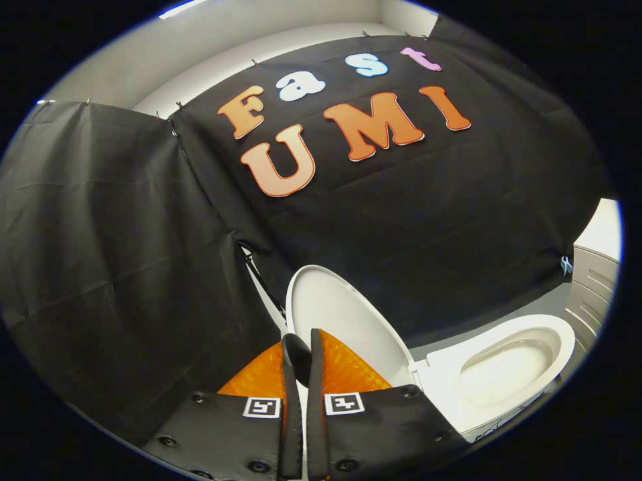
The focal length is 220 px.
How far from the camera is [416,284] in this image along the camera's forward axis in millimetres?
879

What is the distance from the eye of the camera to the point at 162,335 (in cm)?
47.8

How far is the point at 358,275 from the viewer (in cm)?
92.6

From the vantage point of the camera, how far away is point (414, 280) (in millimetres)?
878

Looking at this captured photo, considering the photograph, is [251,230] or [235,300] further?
[251,230]

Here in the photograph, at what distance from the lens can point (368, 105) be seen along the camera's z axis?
76.8 cm

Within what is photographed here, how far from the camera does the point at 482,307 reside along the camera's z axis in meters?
0.835

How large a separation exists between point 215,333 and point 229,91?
1.352 m

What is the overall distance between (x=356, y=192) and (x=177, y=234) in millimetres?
736

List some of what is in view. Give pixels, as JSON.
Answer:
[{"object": "toilet", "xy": [511, 367]}, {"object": "pale wall", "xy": [243, 40]}]

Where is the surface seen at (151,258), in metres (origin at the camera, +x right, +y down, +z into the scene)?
(-0.569, 0.065, 0.577)

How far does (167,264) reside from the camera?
0.626 meters

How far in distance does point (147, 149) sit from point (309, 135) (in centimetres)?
77.5

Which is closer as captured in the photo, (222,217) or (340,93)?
(340,93)

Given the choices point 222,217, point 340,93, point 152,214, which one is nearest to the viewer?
point 152,214

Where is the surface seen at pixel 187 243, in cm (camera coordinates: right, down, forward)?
(-52.3, 0.9, 75.1)

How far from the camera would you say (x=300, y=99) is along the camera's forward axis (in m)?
0.811

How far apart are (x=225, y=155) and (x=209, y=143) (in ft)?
0.495
